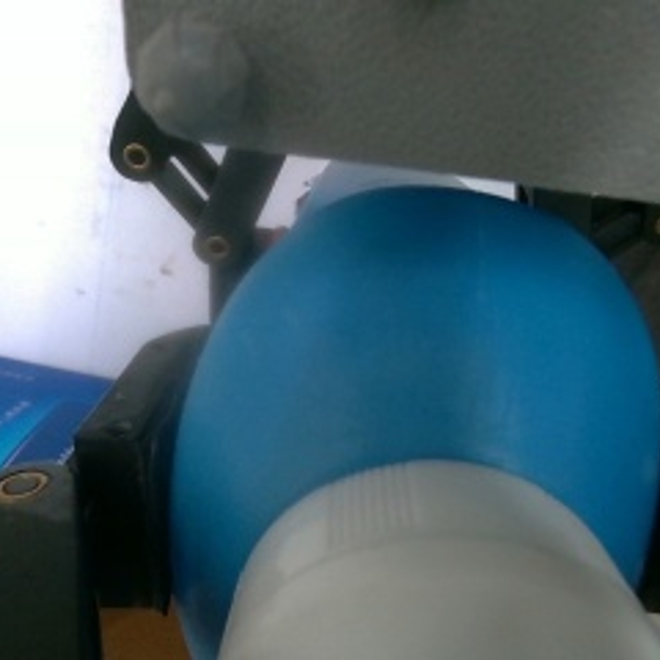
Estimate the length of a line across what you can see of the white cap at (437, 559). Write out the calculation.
Physical size ≈ 3.5 cm
Edge pixels: (248, 559), (611, 559)
Size in the image = 611 − 248 = 363 px
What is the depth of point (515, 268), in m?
0.071
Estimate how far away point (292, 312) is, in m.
0.071
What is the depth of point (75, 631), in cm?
5.1
